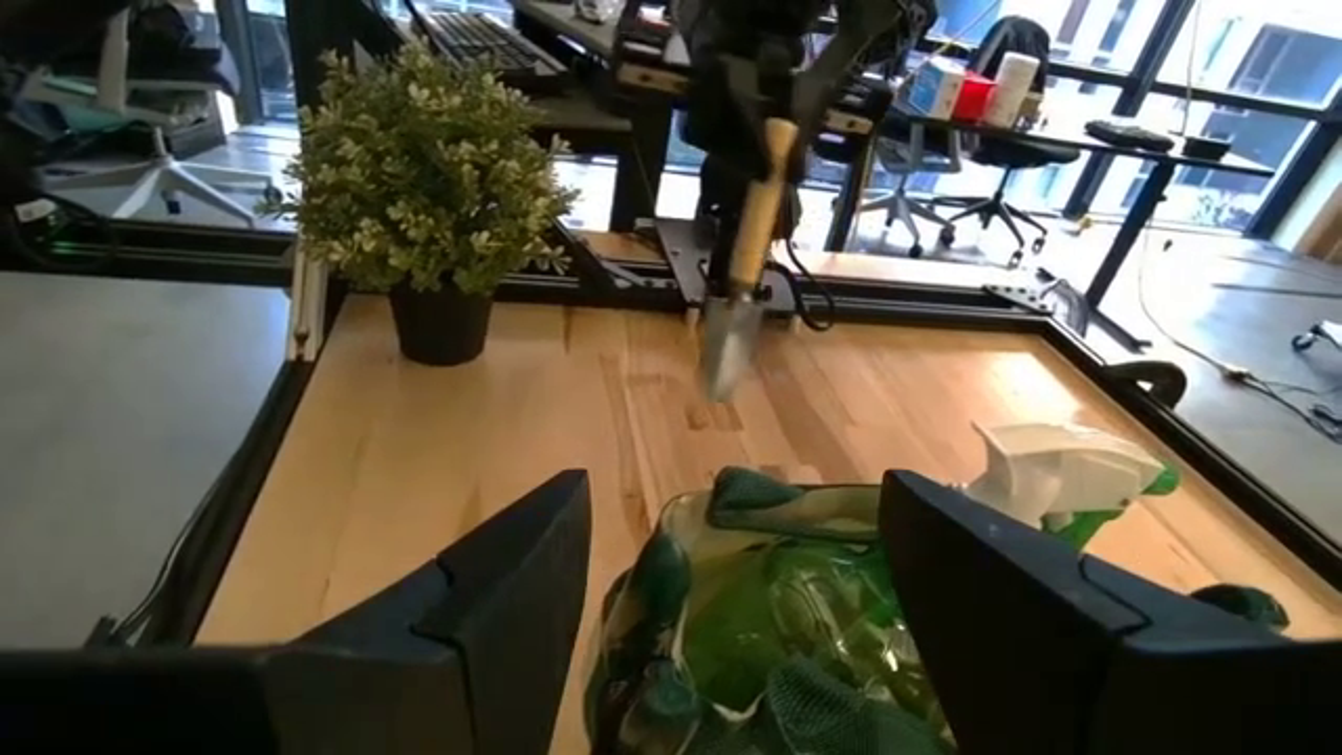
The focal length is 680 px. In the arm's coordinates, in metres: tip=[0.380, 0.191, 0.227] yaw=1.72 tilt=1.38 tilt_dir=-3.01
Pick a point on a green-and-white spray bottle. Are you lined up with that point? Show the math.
Green-and-white spray bottle: at (1064, 475)
Going straight down, the gripper lands: below the picture
Gap right in the picture ≈ 0.119 m
Gap up in the picture ≈ 0.089 m
Picture right, in the arm's axes = (cos(yaw), sin(yaw)) = (cos(1.72), sin(1.72)) = (-0.149, 0.989)
Picture up, in the arm's axes = (-sin(yaw), cos(yaw)) = (-0.989, -0.149)
Move = gap right × picture right + gap up × picture up = 0.119 × (-0.149, 0.989) + 0.089 × (-0.989, -0.149) = (-0.106, 0.104) m
Target = tip + move = (0.380, 0.191) + (-0.106, 0.104) = (0.274, 0.295) m
Distance to move = √((-0.106)² + 0.104²) = 0.148 m
Lined up (within 0.02 m)? 0.148 ≥ 0.02, so no
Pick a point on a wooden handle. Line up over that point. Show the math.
Wooden handle: at (781, 128)
Going straight down, the gripper lands: below the picture
Gap right in the picture ≈ 0.040 m
Gap up in the picture ≈ 0.302 m
Picture right, in the arm's axes = (cos(yaw), sin(yaw)) = (cos(1.72), sin(1.72)) = (-0.149, 0.989)
Picture up, in the arm's axes = (-sin(yaw), cos(yaw)) = (-0.989, -0.149)
Move = gap right × picture right + gap up × picture up = 0.040 × (-0.149, 0.989) + 0.302 × (-0.989, -0.149) = (-0.305, -0.005) m
Target = tip + move = (0.380, 0.191) + (-0.305, -0.005) = (0.075, 0.186) m
Distance to move = √((-0.305)² + (-0.005)²) = 0.305 m
Lined up to begin with (within 0.02 m)? 0.305 ≥ 0.02, so no
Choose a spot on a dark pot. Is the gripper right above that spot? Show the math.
Dark pot: at (441, 315)
Going straight down, the gripper lands: below the picture
Gap right in the picture ≈ -0.172 m
Gap up in the picture ≈ 0.360 m
Picture right, in the arm's axes = (cos(yaw), sin(yaw)) = (cos(1.72), sin(1.72)) = (-0.149, 0.989)
Picture up, in the arm's axes = (-sin(yaw), cos(yaw)) = (-0.989, -0.149)
Move = gap right × picture right + gap up × picture up = -0.172 × (-0.149, 0.989) + 0.360 × (-0.989, -0.149) = (-0.330, -0.224) m
Target = tip + move = (0.380, 0.191) + (-0.330, -0.224) = (0.050, -0.033) m
Distance to move = √((-0.330)² + (-0.224)²) = 0.399 m
Lined up (within 0.02 m)? 0.399 ≥ 0.02, so no
